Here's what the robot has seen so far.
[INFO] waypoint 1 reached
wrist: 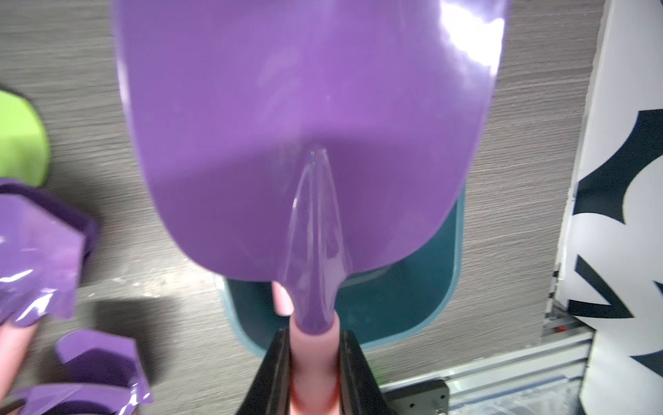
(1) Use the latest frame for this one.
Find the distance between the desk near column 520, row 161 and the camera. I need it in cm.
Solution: 23.0
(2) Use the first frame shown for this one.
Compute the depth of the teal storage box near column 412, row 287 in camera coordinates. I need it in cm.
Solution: 19.4
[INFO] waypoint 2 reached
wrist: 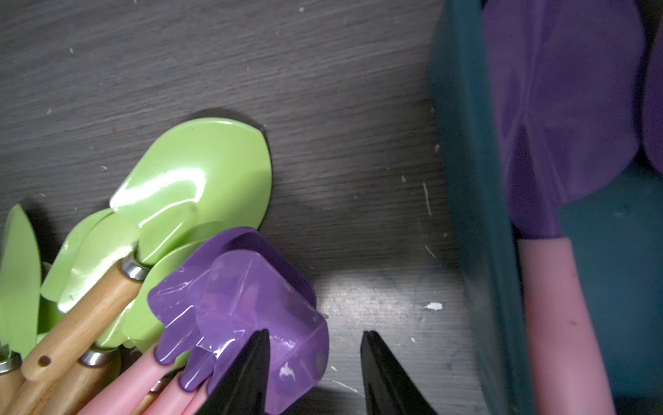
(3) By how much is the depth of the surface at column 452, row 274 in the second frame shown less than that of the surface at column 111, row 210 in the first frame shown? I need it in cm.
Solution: 5.5
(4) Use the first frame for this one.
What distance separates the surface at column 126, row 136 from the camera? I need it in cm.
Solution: 16.8
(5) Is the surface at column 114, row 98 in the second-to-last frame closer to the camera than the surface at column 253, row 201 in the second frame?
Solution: No
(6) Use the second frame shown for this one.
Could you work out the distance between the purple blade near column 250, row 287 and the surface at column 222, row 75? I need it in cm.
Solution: 10.9
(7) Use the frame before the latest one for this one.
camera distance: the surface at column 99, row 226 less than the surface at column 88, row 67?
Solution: No
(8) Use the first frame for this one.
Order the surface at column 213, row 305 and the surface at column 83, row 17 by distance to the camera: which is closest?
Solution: surface at column 83, row 17
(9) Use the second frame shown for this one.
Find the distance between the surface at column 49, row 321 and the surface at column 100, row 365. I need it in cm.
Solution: 5.1
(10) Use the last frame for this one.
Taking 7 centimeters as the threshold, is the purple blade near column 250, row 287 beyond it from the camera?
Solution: Yes
